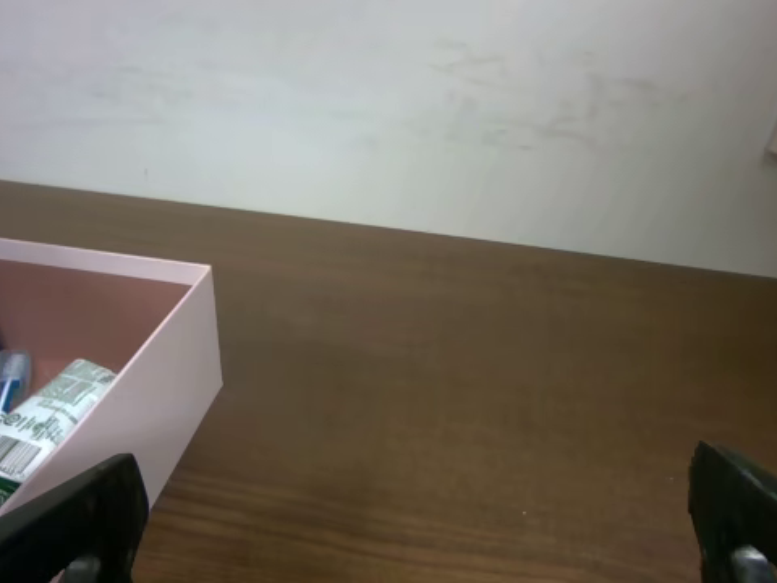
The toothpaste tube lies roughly 9 in from the fingertips.
